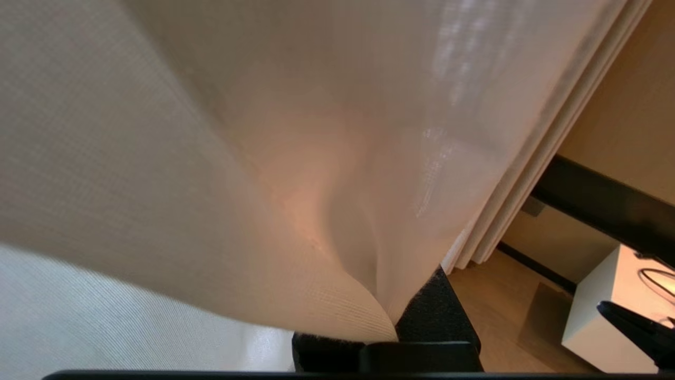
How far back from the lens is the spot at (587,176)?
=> 4.1 feet
